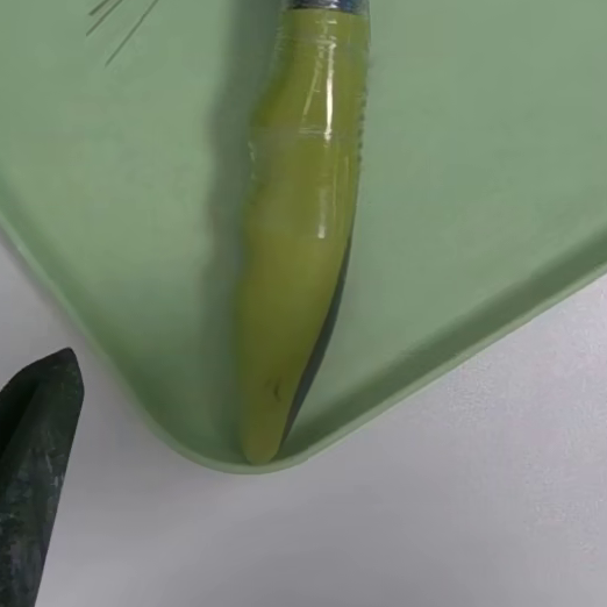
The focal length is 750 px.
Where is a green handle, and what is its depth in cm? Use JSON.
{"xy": [292, 237], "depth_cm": 18.6}
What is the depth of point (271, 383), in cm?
19.6
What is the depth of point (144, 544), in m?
0.24
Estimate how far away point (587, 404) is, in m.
0.23
